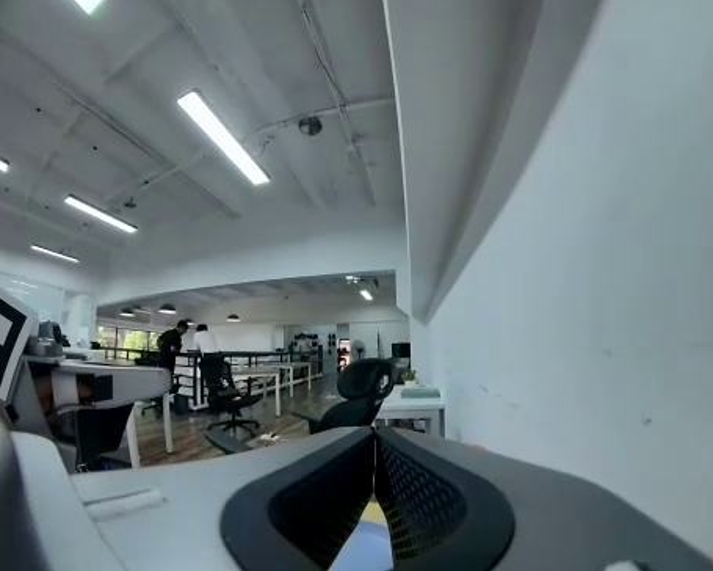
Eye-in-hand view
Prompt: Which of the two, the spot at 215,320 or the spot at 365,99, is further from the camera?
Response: The spot at 215,320

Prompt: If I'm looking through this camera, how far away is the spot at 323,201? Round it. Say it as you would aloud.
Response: Three hundred forty-three centimetres

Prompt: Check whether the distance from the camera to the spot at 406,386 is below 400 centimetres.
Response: Yes

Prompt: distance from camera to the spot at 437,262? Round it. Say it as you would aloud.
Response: One hundred six centimetres

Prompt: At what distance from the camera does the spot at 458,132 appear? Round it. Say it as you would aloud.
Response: Thirty-nine centimetres

